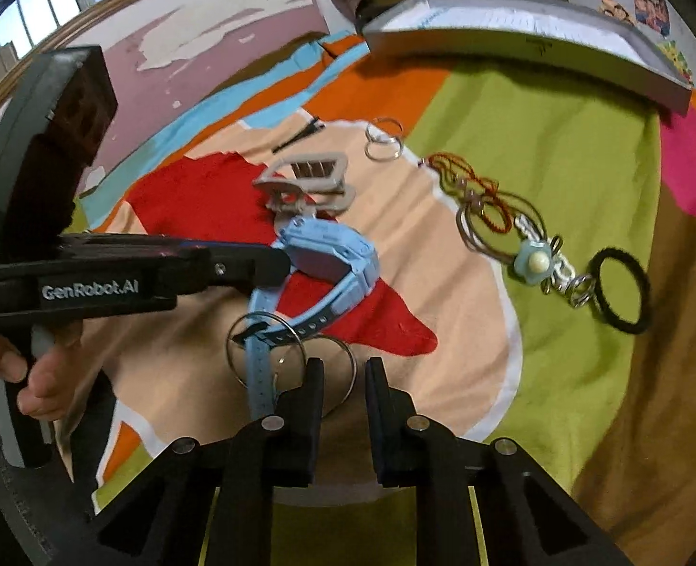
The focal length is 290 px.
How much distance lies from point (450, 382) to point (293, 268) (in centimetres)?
10.0

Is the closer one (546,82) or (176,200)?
(546,82)

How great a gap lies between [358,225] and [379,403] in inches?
4.44

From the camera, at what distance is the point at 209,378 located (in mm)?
141

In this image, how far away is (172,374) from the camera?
0.14m

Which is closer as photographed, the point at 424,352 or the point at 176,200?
the point at 424,352

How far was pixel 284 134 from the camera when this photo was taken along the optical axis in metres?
0.26

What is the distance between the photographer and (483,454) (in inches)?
2.63

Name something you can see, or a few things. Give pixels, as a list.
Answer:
- metal ring [338, 366]

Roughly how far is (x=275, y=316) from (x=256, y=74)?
94.1 cm

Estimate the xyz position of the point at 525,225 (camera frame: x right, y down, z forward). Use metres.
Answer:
(0.112, -0.037, 0.158)

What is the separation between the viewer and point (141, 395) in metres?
0.14

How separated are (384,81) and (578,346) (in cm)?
28.7

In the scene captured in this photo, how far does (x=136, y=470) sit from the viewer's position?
11.0 centimetres

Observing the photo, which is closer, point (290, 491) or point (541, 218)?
point (290, 491)

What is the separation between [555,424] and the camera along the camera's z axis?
8.8 centimetres

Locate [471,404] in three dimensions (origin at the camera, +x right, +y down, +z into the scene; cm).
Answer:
(5.1, 4.9, 10.5)

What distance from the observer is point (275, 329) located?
0.13 m
